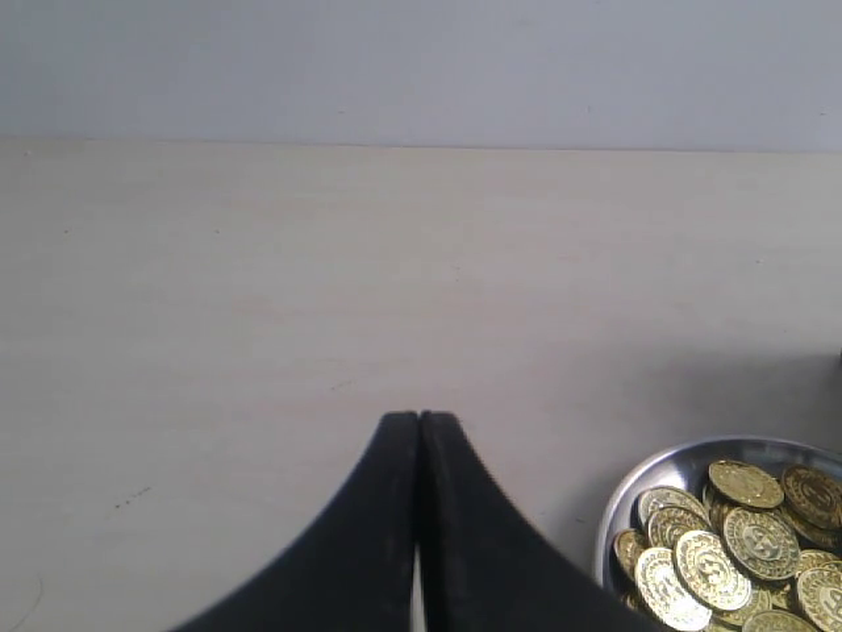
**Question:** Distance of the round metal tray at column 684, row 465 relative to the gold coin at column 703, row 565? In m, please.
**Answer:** 0.055 meters

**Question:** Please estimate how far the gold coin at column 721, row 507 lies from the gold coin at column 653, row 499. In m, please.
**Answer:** 0.032 meters

